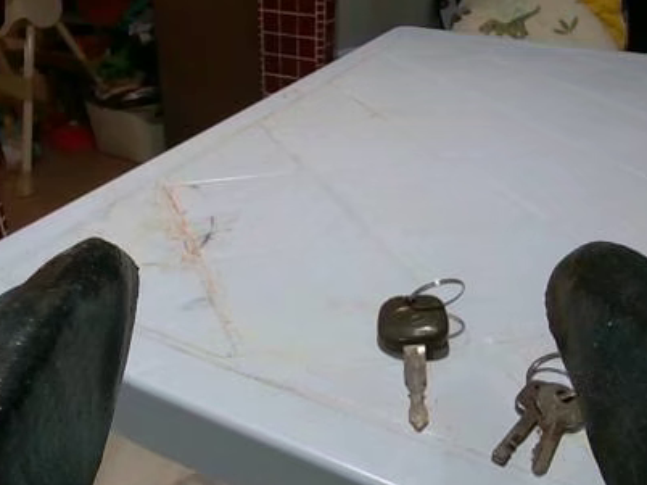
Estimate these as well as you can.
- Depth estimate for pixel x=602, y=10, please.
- 134.4 cm
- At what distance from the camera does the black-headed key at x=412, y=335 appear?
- 31.1 cm
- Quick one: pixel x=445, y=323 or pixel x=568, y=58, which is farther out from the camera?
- pixel x=568, y=58
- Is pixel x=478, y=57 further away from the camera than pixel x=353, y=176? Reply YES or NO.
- YES
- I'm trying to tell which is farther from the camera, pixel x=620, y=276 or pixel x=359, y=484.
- pixel x=359, y=484
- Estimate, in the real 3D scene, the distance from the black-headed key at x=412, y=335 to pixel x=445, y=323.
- 1.7 cm
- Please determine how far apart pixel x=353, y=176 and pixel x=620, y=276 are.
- 41.2 cm
